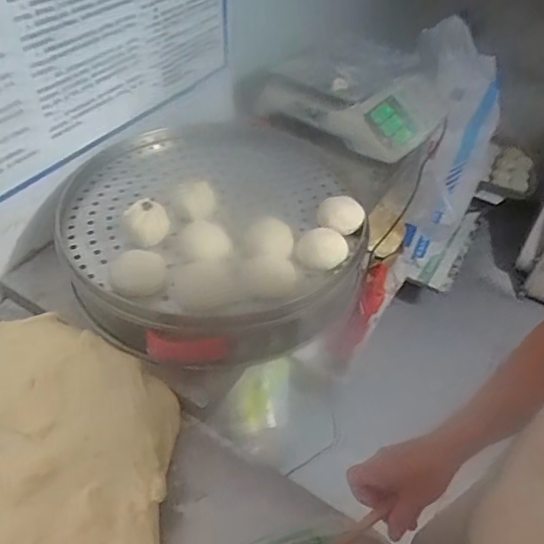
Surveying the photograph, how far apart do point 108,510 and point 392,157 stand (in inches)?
35.32

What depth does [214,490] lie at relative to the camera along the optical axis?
24.38 inches

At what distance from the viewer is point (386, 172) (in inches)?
43.22

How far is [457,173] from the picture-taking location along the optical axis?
1550 mm

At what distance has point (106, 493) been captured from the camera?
0.52 m

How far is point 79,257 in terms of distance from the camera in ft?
2.35

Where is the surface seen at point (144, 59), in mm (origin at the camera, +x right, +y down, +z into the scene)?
(-240, -398, 926)

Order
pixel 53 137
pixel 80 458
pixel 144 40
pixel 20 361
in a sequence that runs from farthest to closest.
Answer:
1. pixel 144 40
2. pixel 53 137
3. pixel 20 361
4. pixel 80 458

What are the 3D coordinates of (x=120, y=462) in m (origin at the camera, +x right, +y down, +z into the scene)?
(-0.168, 0.211, 0.547)

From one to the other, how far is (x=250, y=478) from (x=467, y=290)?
1.62m

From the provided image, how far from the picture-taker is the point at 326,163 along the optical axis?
952mm

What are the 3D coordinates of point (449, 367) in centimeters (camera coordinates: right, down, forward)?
(73.4, 39.6, 204.5)

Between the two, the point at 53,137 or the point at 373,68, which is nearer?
the point at 53,137

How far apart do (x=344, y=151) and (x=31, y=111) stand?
59.5 centimetres

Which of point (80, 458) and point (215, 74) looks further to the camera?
point (215, 74)

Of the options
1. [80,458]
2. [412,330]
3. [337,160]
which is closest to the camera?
[80,458]

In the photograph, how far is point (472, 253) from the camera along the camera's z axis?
200.0cm

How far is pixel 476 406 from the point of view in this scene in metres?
0.51

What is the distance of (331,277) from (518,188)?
1615 mm

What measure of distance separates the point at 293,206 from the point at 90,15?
0.44m

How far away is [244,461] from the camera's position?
2.163ft

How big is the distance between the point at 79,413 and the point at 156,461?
10.3 cm
